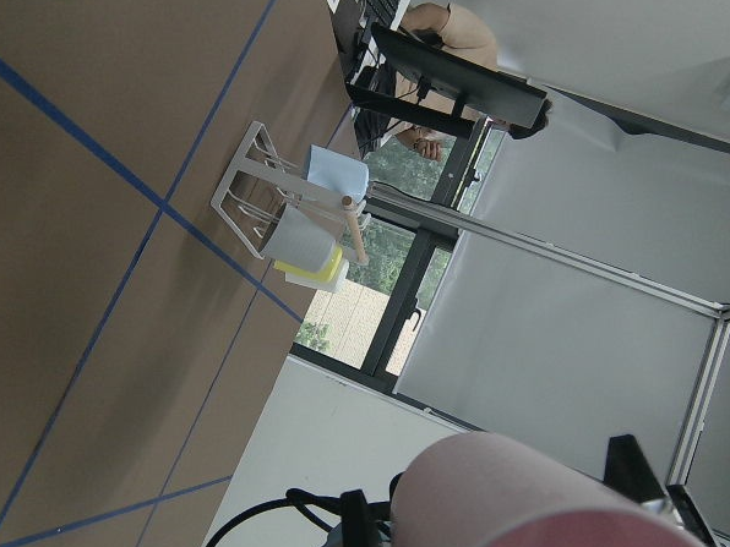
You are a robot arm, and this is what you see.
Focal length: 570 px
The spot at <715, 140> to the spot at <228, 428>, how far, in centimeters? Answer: 274.7 cm
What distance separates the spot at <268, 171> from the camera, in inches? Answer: 28.9 in
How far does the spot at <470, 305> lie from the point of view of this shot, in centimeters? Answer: 267.7 cm
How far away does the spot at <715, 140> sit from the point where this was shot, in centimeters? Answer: 278.7 cm
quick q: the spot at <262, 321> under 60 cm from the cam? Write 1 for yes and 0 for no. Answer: 0
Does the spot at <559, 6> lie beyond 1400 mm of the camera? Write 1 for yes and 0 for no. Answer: 1
